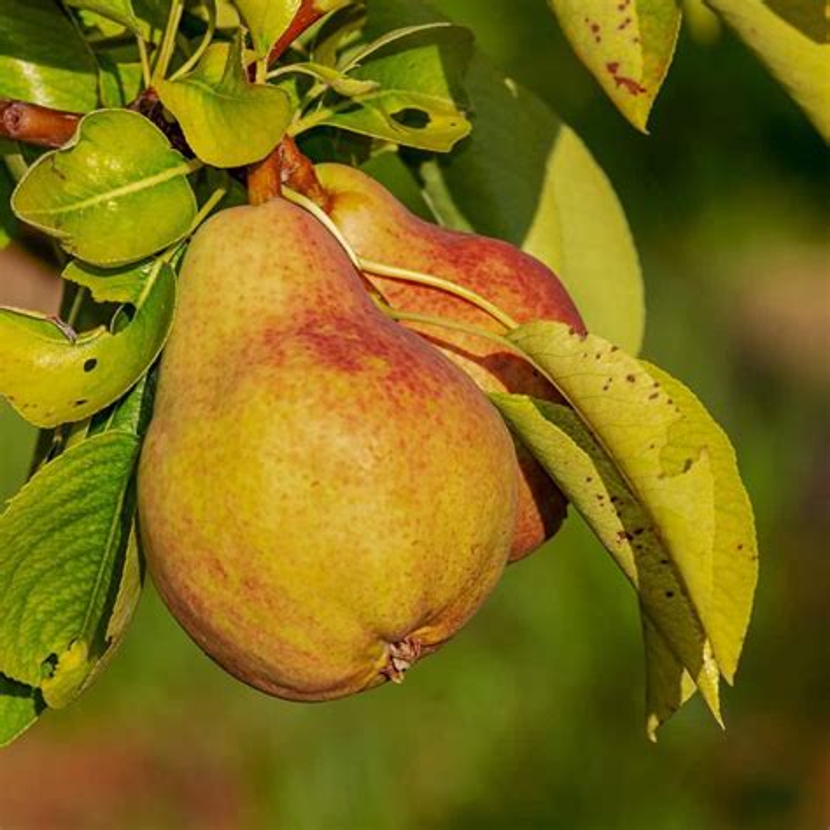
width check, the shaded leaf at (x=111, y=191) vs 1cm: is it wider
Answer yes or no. yes
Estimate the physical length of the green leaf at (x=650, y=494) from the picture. 7.8cm
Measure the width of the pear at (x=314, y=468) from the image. 7.1cm
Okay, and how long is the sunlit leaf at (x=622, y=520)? 7.6cm
